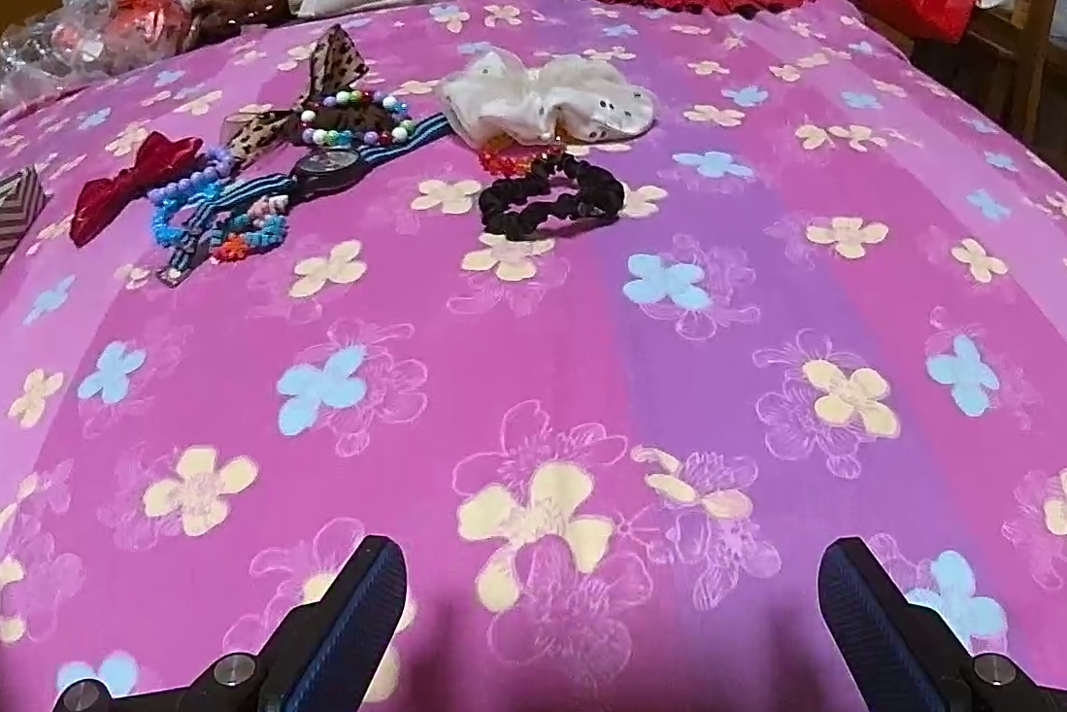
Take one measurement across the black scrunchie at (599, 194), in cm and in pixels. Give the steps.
Actual span ≈ 6.9 cm
Edge pixels: (480, 209), (617, 180)
Span in the image = √((617 - 480)² + (209 - 180)²) = 140 px
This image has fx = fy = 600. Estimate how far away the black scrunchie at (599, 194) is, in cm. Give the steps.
Depth = focal length · actual span / span in the image = 600 · 6.9 / 140 = 29.6 cm
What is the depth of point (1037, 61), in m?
0.774
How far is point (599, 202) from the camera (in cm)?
27.5
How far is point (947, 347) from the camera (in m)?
0.235
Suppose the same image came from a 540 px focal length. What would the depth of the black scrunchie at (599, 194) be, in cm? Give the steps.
Depth = focal length · actual span / span in the image = 540 · 6.9 / 140 = 26.6 cm
